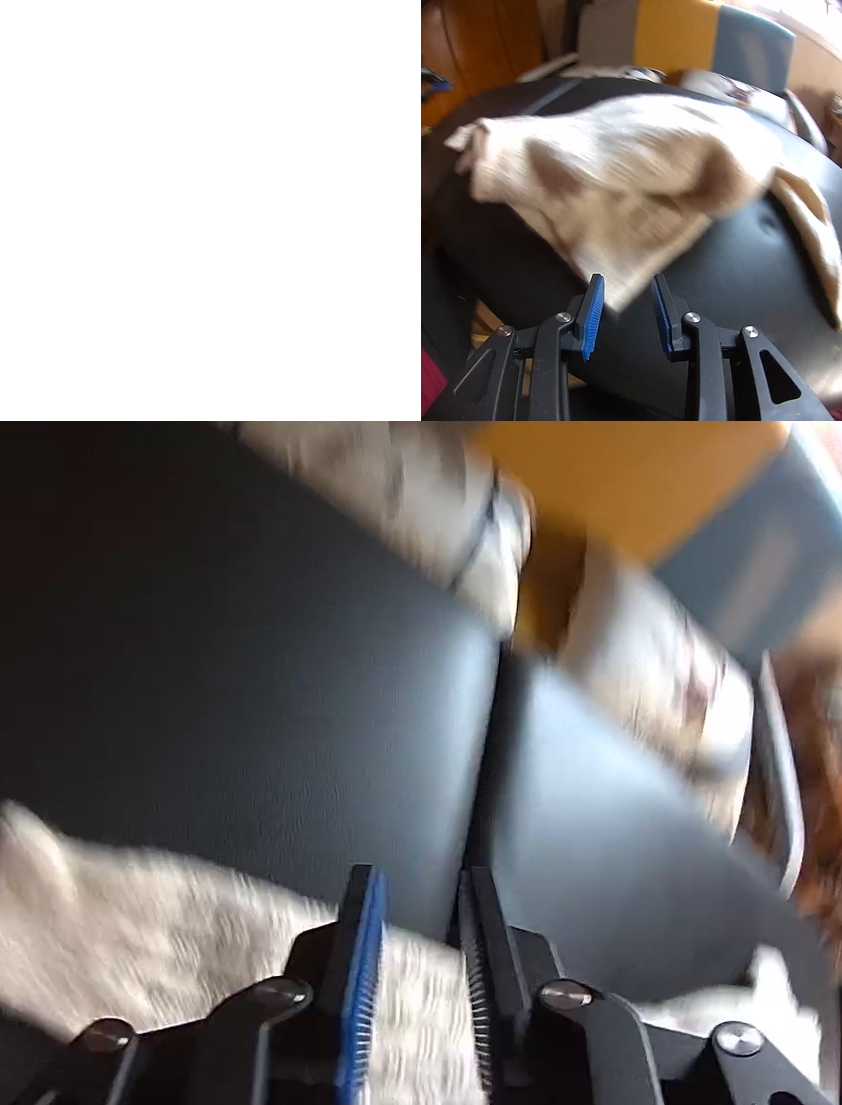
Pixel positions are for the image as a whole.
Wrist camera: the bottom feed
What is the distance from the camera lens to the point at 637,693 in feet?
2.721

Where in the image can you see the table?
[47, 633]

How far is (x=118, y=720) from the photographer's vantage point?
0.815 ft

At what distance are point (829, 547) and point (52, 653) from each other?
3.966 ft

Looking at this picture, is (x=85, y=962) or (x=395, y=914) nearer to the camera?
(x=85, y=962)

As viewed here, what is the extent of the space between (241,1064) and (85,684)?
239mm

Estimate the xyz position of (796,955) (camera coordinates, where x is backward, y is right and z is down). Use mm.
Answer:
(-669, 537, 287)

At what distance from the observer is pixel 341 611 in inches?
14.45

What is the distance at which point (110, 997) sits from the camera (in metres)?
0.197

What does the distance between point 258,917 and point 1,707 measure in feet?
0.507

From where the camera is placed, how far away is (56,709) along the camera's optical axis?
230mm

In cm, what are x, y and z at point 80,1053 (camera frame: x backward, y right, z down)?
(-6.3, -4.7, 4.2)

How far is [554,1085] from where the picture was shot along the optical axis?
0.073 m

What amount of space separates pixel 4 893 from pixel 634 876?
1.472ft

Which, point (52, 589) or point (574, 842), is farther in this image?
point (574, 842)

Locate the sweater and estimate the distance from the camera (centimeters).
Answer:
(141, 933), 21.6 centimeters

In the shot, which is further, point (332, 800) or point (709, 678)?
point (709, 678)

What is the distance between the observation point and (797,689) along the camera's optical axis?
4.497 feet

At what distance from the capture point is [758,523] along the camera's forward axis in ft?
2.761
